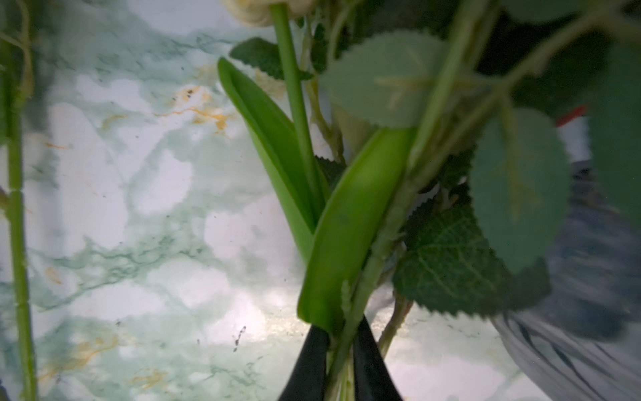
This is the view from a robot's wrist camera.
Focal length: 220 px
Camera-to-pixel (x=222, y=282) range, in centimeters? 12.9 cm.
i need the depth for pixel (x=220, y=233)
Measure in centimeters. Roughly 12.8 cm from the viewpoint.
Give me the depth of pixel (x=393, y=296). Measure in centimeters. That's 12.4 cm.
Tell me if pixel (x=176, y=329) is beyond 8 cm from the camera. yep
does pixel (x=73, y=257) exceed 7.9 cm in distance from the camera yep
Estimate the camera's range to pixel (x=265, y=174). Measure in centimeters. Roughly 12.4 cm.
